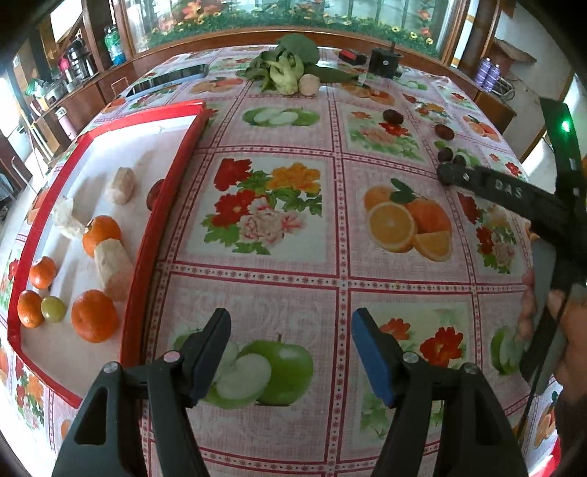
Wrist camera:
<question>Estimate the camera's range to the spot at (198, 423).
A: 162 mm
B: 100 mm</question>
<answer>B: 100 mm</answer>
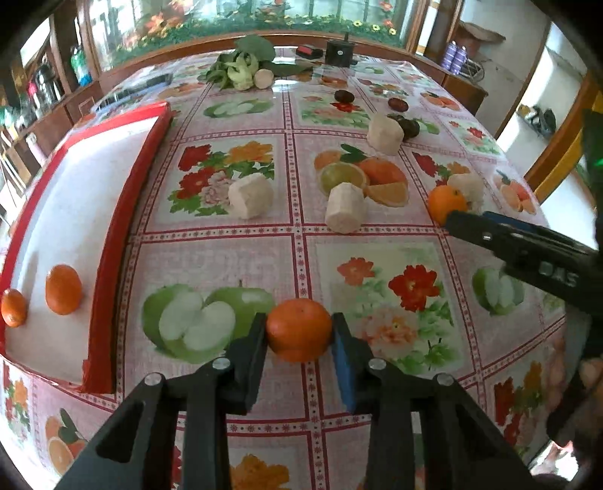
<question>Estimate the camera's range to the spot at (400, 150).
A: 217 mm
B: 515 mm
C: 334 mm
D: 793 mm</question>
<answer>A: 217 mm</answer>
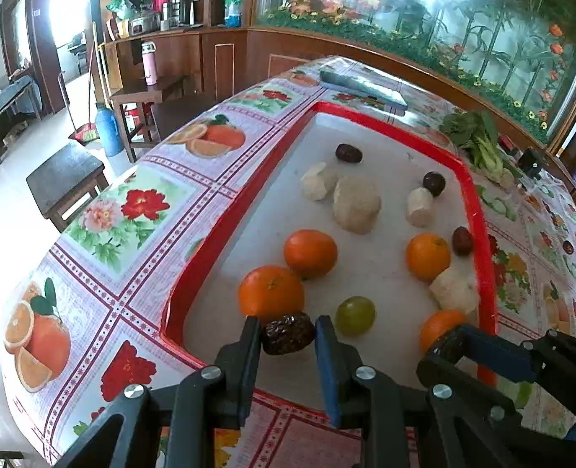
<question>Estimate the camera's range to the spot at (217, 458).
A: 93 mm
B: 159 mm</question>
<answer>A: 93 mm</answer>
